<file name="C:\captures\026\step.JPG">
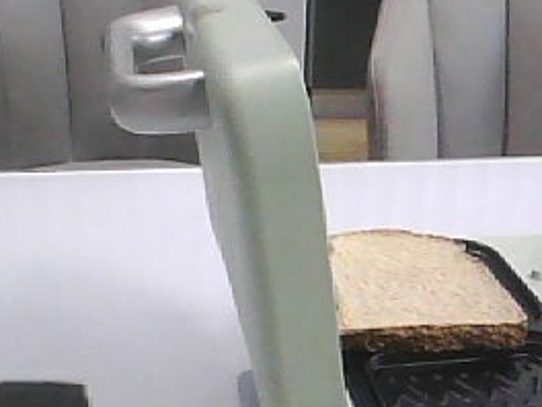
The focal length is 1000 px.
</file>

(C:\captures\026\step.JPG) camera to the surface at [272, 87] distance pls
14.0 inches
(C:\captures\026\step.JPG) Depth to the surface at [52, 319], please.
26.6 inches
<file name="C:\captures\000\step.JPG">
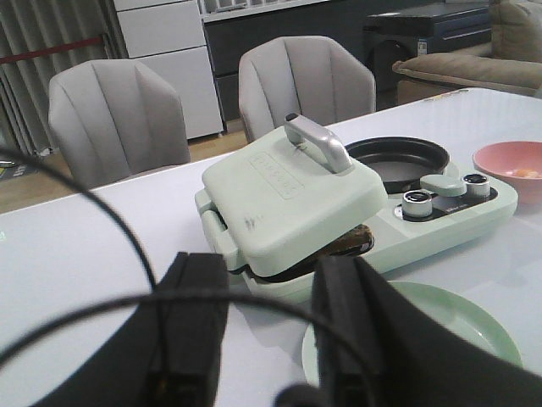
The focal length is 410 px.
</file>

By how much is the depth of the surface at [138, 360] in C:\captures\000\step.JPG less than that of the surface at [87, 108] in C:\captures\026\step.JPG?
67.4 inches
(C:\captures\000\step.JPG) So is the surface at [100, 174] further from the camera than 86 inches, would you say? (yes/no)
no
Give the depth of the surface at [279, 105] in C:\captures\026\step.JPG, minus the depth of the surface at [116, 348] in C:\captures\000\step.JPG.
11.0 inches
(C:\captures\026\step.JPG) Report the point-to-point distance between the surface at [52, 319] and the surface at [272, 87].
14.5 inches
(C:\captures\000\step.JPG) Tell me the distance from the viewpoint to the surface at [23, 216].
31.3 inches
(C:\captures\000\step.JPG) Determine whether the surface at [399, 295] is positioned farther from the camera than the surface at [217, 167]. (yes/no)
no
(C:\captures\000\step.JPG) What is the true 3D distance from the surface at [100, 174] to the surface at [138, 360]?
66.0 inches
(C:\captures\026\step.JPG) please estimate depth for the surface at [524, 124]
58.1 inches
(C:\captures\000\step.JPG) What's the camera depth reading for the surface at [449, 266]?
19.3 inches
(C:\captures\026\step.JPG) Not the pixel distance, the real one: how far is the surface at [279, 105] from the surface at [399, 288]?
9.6 inches
